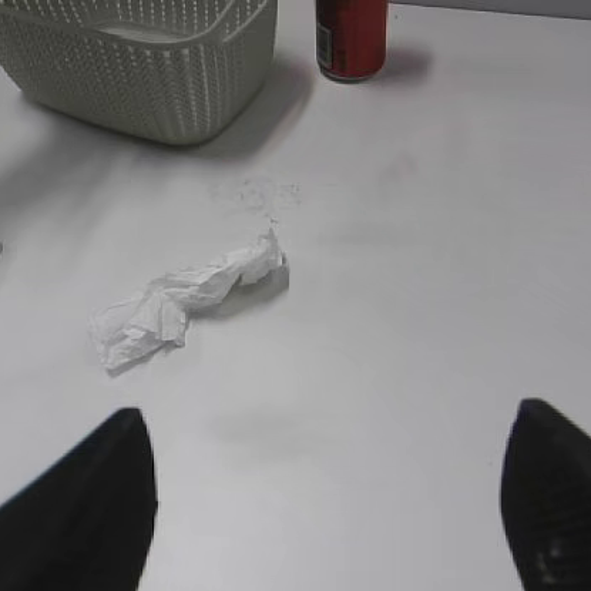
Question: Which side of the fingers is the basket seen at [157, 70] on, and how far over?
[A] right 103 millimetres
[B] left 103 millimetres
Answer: [B] left 103 millimetres

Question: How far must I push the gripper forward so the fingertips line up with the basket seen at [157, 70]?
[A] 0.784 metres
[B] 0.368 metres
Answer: [B] 0.368 metres

